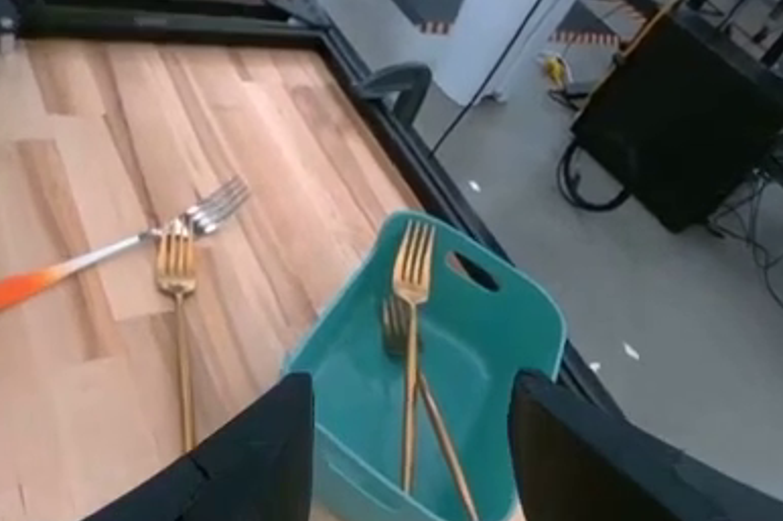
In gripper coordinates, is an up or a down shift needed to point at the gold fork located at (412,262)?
Down.
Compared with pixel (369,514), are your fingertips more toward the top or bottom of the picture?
Top.
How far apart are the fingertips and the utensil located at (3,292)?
371 millimetres.
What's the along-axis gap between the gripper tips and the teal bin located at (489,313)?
350 millimetres.
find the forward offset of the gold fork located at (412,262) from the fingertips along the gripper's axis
349 millimetres.
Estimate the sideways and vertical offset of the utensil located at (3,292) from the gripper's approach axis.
Left: 228 millimetres / down: 90 millimetres.
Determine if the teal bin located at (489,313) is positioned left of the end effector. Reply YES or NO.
NO.
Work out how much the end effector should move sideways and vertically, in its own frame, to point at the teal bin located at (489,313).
Right: 87 millimetres / down: 134 millimetres.
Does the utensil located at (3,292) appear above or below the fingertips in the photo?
Above.
